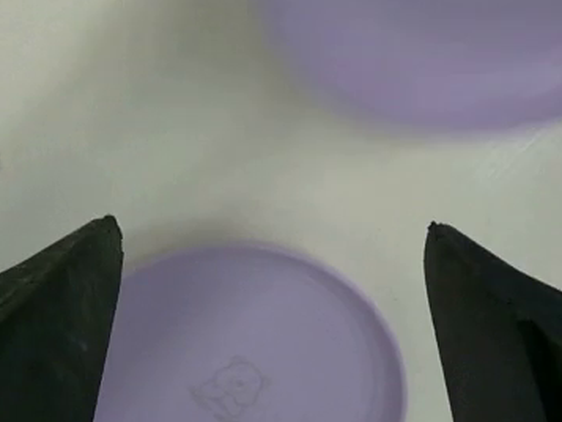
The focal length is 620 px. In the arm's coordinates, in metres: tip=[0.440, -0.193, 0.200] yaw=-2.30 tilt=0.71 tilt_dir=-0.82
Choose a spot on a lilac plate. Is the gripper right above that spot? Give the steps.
Lilac plate: pixel (252, 410)
Spot straight below the gripper: (264, 139)
Offset right in the picture ≈ -0.011 m
Offset up in the picture ≈ -0.162 m
Picture right, in the arm's axes = (cos(yaw), sin(yaw)) = (cos(-2.30), sin(-2.30)) = (-0.666, -0.746)
Picture up, in the arm's axes = (-sin(yaw), cos(yaw)) = (0.746, -0.666)
Move = offset right · picture right + offset up · picture up = -0.011 · (-0.666, -0.746) + (-0.162) · (0.746, -0.666) = (-0.114, 0.116) m
New position = tip + move = (0.440, -0.193) + (-0.114, 0.116) = (0.326, -0.077) m
Length of the move = √((-0.114)² + 0.116²) = 0.163 m
Lined up (within 0.02 m)? 0.163 ≥ 0.02, so no
